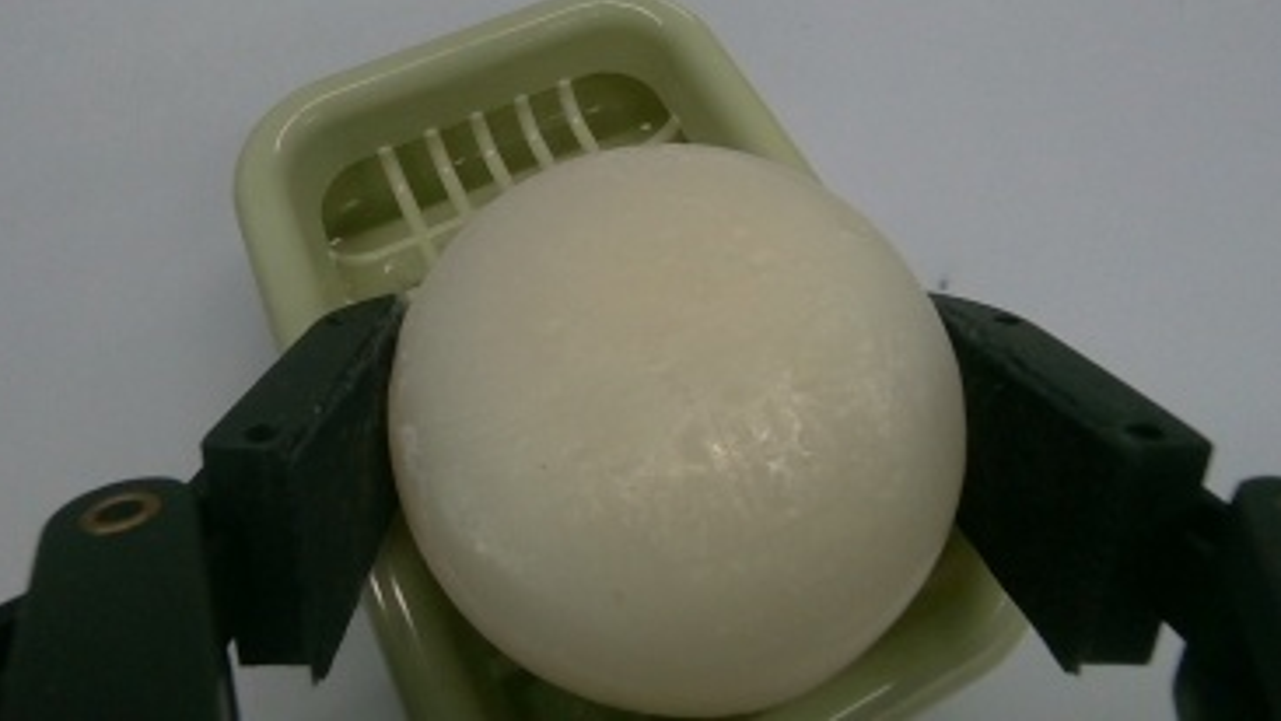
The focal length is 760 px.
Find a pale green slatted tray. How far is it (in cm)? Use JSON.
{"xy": [596, 71], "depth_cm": 14.1}
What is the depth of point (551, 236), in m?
0.083
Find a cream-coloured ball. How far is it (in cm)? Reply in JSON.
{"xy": [680, 421], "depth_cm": 7.1}
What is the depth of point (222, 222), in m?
0.152
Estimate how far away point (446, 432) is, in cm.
7.5
